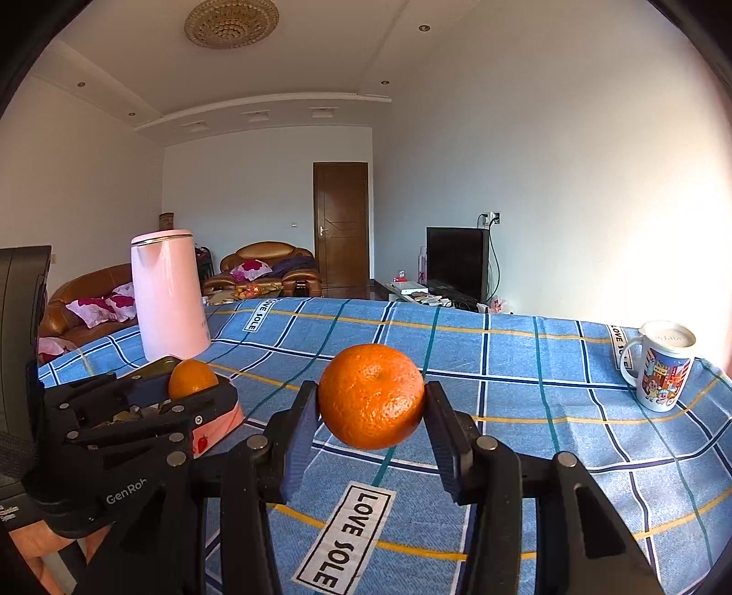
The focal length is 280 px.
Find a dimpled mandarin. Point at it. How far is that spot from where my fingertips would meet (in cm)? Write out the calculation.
Where the fingertips would meet: pixel (371, 392), depth ≈ 12.9 cm
Dimpled mandarin: pixel (372, 387), depth ≈ 10.4 cm
Ahead = object depth - fingertip depth = 10.4 - 12.9 = -2.5 cm
Right of the fingertips ≈ 0.0 cm
Down from the fingertips ≈ -0.9 cm
Total distance = sqrt(ahead^2 + right^2 + down^2) = sqrt((-2.5)^2 + 0.0^2 + (-0.9)^2) = 2.7 cm
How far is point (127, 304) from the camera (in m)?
1.902
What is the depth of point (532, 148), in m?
1.116
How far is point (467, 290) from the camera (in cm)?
169.7
